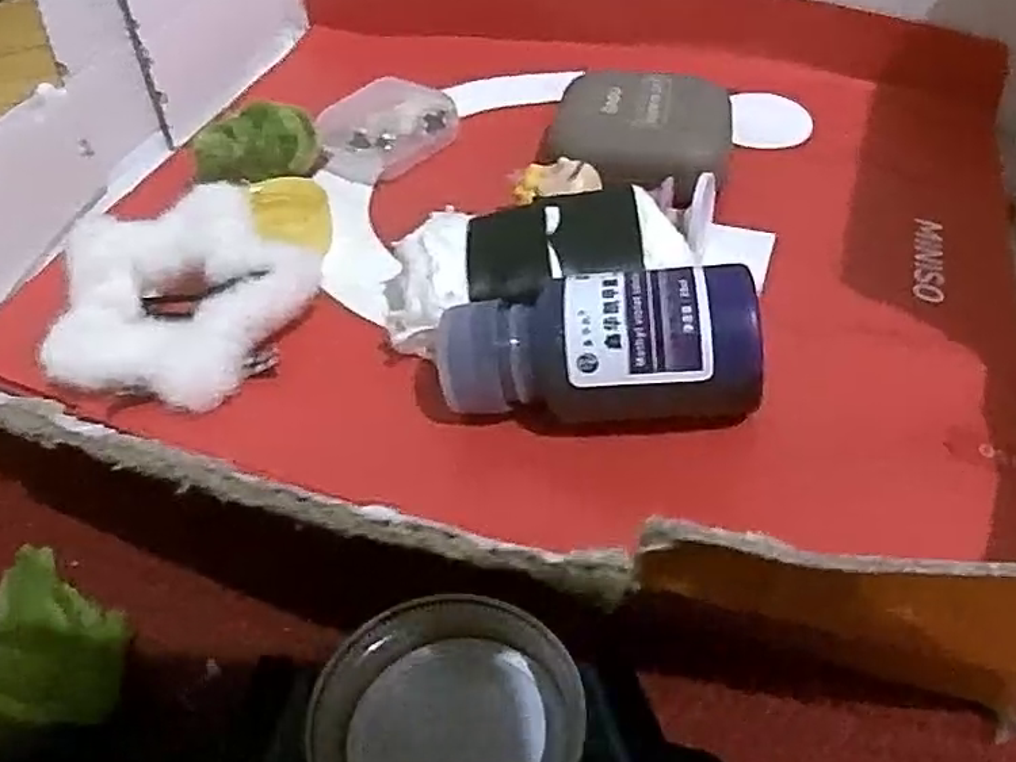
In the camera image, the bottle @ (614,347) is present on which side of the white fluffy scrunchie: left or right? Right.
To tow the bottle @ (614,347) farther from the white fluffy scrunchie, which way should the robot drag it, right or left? Right.
